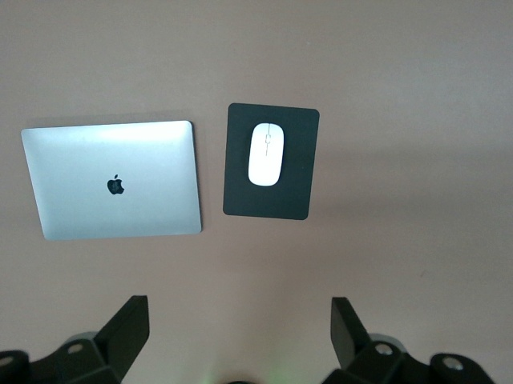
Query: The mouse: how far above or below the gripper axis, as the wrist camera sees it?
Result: 4.3 in up
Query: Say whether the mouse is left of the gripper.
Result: no
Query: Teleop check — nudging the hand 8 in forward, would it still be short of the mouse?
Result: yes
